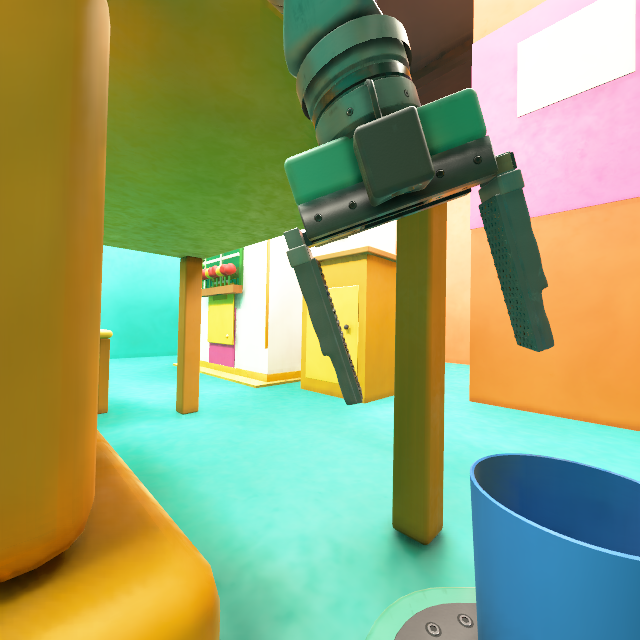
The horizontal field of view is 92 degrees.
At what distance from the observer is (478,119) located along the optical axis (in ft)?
0.542

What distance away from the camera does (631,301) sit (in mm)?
1333

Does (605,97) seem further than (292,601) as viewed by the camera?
Yes

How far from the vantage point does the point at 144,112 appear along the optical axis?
457 millimetres

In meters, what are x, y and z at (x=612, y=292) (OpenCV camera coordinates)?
(1.304, -0.123, 1.376)

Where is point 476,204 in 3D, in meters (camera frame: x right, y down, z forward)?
(0.904, -0.667, 1.782)

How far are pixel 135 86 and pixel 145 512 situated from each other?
499mm

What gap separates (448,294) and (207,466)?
11.572ft

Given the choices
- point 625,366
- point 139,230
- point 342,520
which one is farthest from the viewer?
point 625,366

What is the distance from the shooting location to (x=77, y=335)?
124 millimetres

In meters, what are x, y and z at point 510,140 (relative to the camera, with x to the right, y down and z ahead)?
(1.030, -0.971, 1.670)

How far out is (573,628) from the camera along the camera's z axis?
11.4cm

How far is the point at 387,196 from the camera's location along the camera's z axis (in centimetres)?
16.1

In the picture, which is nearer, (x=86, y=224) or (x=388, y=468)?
(x=86, y=224)

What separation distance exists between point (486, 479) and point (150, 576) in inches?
6.95

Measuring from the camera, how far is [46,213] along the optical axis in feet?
0.379

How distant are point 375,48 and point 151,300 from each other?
163.16 inches

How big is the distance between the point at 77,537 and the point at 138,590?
0.038 metres

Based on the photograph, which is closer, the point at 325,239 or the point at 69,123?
the point at 69,123

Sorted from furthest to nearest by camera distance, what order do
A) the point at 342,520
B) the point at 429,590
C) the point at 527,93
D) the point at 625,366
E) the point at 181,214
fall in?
1. the point at 527,93
2. the point at 625,366
3. the point at 181,214
4. the point at 342,520
5. the point at 429,590

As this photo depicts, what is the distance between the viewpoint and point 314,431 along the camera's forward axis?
4.016ft

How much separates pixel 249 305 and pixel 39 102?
7.492 feet

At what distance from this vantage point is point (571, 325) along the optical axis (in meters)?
1.472
